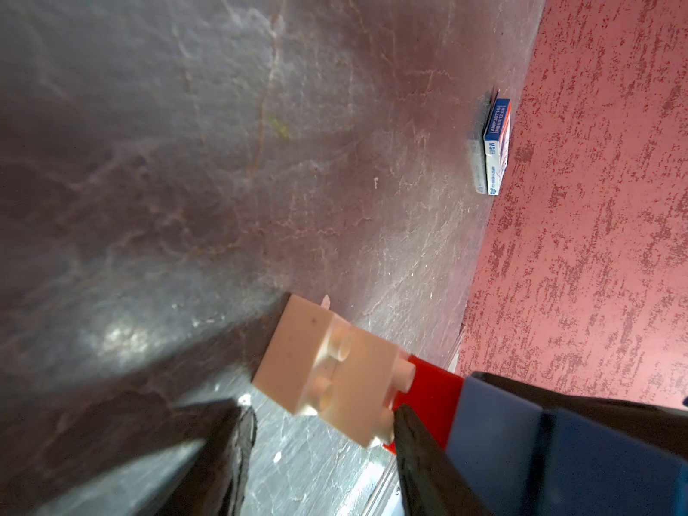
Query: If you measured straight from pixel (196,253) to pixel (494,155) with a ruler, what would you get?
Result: about 40.7 centimeters
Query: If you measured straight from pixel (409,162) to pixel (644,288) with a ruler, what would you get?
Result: about 69.5 centimeters
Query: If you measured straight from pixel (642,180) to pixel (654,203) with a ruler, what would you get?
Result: about 4.5 centimeters
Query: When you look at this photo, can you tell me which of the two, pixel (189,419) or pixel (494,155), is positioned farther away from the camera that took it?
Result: pixel (494,155)
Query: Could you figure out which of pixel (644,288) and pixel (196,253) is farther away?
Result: pixel (644,288)
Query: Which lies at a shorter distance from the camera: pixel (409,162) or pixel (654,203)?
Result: pixel (409,162)
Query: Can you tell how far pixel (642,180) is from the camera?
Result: about 58.0 centimeters
